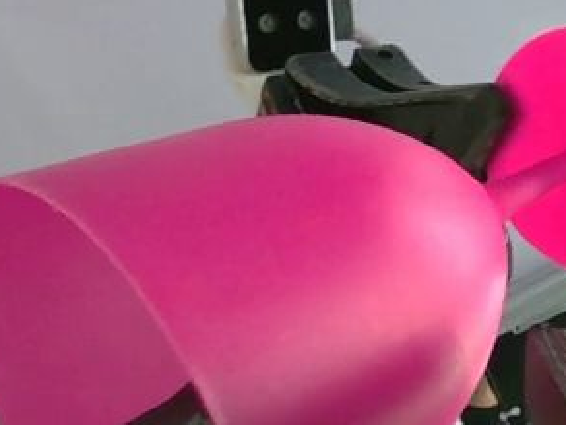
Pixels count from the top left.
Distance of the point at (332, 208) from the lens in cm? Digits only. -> 13.2
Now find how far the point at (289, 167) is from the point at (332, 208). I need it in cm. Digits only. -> 1.1
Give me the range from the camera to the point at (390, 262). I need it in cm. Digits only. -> 13.1
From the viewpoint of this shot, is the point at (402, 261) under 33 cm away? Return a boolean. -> true
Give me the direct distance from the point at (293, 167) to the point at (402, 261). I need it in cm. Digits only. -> 2.3
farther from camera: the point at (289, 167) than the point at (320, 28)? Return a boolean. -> false
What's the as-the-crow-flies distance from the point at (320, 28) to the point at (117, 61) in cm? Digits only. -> 37.8
